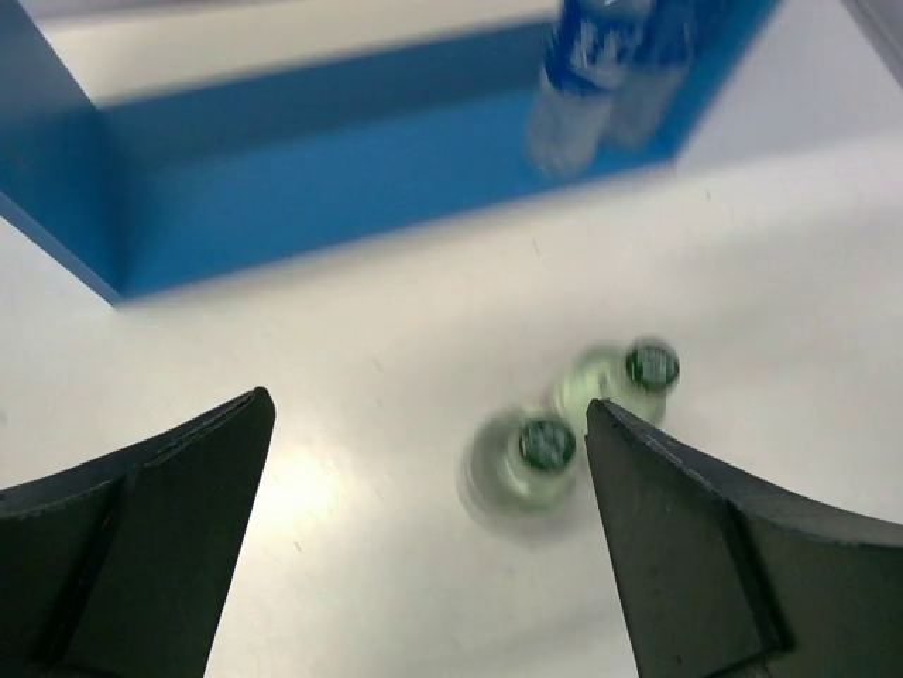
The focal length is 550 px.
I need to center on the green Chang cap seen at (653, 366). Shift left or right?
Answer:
right
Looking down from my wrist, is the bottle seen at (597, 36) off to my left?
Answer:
no
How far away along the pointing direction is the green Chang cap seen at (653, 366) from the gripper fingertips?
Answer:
80 mm
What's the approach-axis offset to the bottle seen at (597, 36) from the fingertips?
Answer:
297 mm
